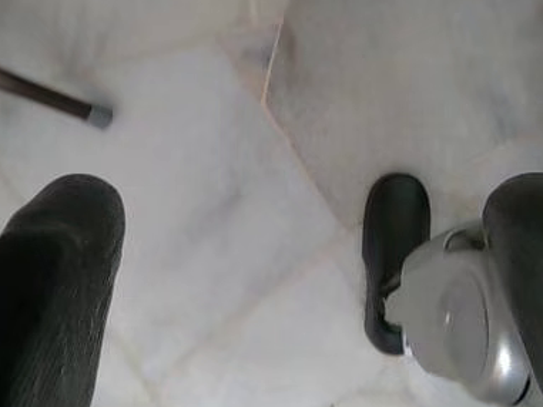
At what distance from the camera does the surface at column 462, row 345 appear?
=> Estimated at 28.7 centimetres.
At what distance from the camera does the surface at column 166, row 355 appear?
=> Estimated at 65.9 centimetres.
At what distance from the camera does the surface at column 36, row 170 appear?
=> Estimated at 64.3 centimetres.
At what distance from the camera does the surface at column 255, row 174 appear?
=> Estimated at 63.1 centimetres.
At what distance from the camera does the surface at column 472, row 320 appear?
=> Estimated at 27.7 centimetres.
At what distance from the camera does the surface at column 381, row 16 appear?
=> Estimated at 60.3 centimetres.
